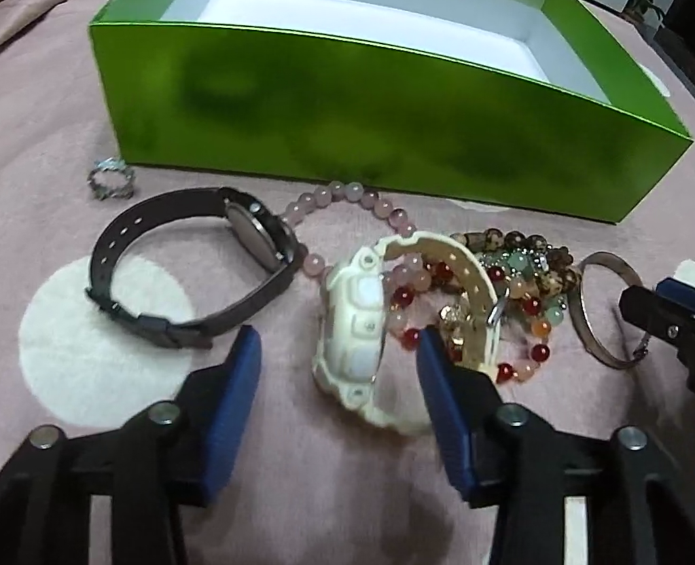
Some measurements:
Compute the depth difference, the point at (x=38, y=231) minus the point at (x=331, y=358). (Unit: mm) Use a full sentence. Relative to the point at (x=331, y=358), the point at (x=38, y=231) is further back by 27 mm.
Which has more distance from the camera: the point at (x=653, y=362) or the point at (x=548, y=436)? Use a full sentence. For the point at (x=548, y=436) versus the point at (x=653, y=362), the deeper object is the point at (x=653, y=362).
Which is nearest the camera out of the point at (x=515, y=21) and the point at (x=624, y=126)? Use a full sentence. In this photo, of the point at (x=515, y=21) and the point at (x=624, y=126), the one closer to the camera is the point at (x=624, y=126).
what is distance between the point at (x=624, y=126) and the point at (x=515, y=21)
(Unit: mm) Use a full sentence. From the point at (x=624, y=126) to the point at (x=515, y=21) it is 208 mm.
